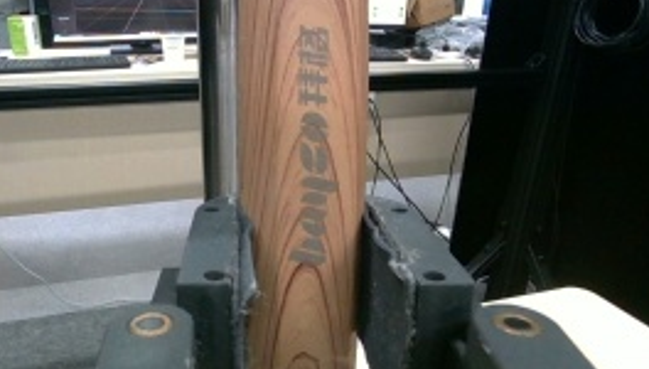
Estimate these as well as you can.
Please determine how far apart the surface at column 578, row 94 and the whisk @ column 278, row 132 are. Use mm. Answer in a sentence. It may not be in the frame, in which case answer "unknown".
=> unknown
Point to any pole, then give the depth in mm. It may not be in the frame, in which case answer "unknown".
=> column 215, row 55, 193 mm
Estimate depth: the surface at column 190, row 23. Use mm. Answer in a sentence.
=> The range from the camera to the surface at column 190, row 23 is 1829 mm.
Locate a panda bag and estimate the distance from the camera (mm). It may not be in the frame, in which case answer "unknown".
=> unknown
